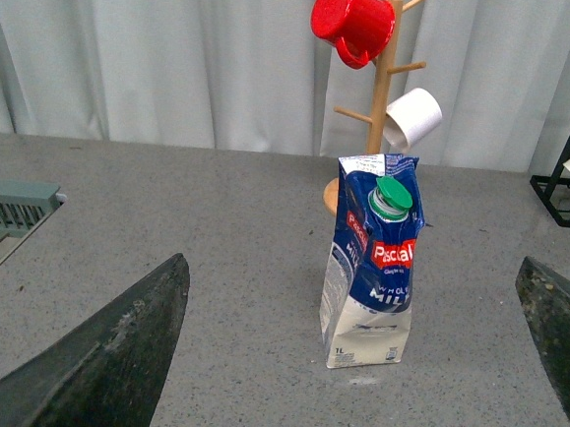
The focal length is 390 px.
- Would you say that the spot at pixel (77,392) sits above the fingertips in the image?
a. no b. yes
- a
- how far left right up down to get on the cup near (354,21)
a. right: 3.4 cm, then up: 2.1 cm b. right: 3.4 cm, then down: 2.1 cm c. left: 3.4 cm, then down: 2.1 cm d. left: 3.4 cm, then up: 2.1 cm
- a
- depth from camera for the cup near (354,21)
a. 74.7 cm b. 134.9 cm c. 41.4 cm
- c
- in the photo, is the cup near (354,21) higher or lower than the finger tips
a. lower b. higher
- b
